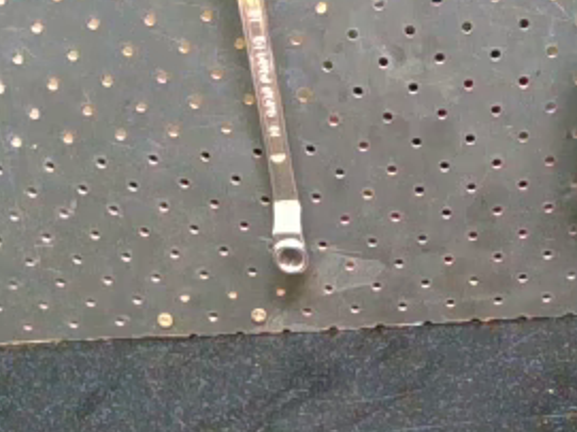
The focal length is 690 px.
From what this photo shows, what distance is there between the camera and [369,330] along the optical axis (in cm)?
37.5

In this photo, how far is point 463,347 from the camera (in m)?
0.348

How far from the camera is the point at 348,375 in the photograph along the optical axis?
0.345m

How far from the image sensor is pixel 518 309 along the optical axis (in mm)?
357

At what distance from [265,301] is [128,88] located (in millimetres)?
127

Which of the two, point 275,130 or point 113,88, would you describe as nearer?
point 275,130

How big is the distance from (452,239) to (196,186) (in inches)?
5.17

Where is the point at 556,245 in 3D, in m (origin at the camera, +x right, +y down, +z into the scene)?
(0.139, 0.015, 0.339)

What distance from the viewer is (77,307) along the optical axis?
398mm

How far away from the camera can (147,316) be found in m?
0.394

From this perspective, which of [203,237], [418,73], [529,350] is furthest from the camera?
[203,237]

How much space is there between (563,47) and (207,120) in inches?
6.67

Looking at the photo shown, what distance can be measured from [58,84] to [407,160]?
0.167 meters

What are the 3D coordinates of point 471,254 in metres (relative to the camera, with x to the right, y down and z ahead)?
(0.096, 0.020, 0.349)

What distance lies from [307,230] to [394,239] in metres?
0.045

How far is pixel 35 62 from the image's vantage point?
1.132ft

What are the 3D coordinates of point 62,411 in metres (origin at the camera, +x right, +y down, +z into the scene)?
(-0.109, 0.097, 0.358)

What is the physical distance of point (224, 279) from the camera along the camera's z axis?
1.237ft

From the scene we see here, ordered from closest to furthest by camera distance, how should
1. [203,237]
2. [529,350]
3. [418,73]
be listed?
[418,73]
[529,350]
[203,237]

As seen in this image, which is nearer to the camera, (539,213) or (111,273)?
(539,213)

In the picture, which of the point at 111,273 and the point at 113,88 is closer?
the point at 113,88

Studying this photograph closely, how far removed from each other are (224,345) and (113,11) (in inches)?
6.91

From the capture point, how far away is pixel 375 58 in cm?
31.8
